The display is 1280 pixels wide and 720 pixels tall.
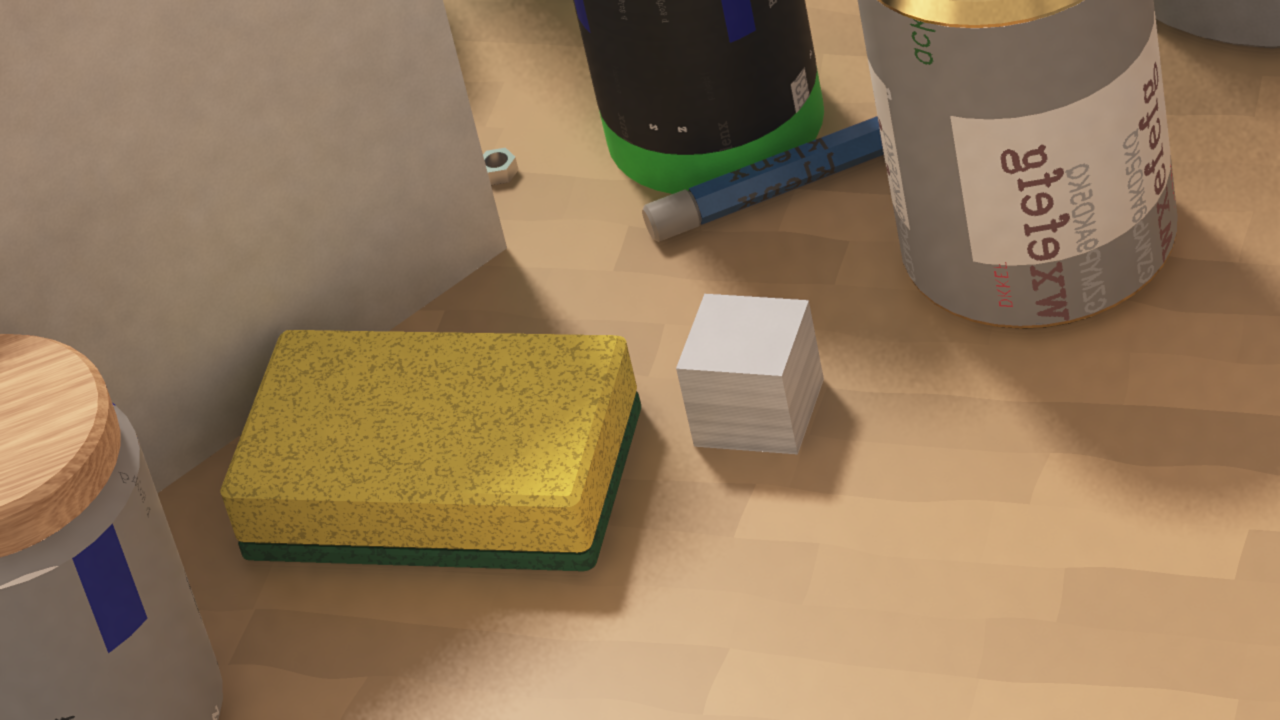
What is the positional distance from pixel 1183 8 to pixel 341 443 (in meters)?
0.273

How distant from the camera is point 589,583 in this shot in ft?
3.415

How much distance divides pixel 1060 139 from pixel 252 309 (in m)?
0.218

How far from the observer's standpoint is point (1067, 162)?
1.038 meters

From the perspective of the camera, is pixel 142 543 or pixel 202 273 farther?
pixel 202 273

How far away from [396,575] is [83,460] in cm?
13.0

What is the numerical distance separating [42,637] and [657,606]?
0.160 meters

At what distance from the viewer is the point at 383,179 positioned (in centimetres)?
109.7

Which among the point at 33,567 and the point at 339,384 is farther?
the point at 339,384

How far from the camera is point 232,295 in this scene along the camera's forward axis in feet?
3.539

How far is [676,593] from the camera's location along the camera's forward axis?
1.033 m

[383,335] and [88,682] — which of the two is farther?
[383,335]

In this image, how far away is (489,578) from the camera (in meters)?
1.048

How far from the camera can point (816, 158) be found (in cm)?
113.2

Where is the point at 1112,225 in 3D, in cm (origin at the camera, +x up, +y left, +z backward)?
(3.5, -12.1, -105.8)

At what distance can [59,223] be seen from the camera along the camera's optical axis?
1.028m

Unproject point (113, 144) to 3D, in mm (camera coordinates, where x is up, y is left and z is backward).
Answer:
(54, 131, -1028)
